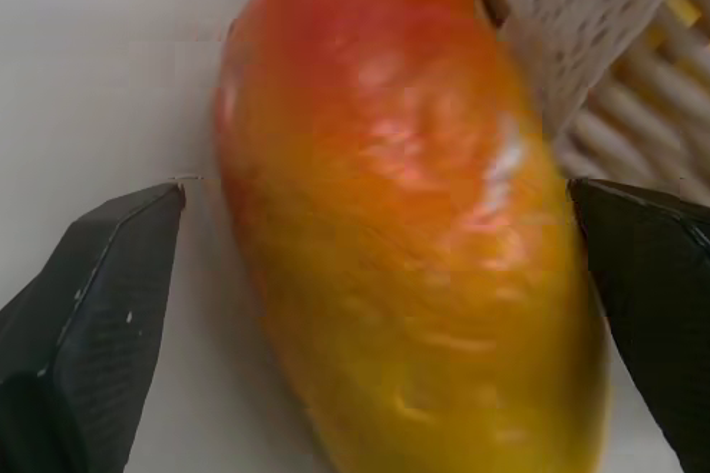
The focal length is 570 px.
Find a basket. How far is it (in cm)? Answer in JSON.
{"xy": [674, 121], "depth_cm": 9.5}
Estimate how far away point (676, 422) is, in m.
0.07
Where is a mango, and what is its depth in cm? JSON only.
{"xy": [406, 231], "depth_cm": 7.1}
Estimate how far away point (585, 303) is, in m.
0.08
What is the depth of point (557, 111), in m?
0.10
